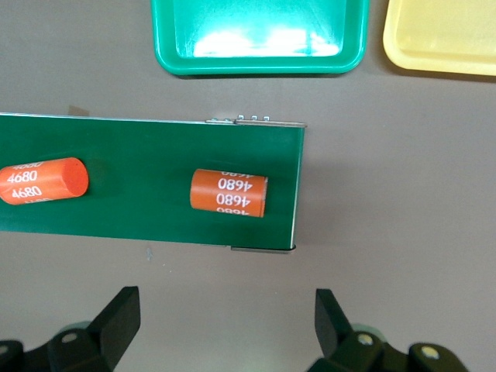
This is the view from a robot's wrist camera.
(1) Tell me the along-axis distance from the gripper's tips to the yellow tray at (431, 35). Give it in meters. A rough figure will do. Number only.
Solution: 0.22
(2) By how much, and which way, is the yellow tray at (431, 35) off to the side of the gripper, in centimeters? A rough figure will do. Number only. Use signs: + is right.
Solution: +23
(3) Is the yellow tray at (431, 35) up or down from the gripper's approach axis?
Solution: up
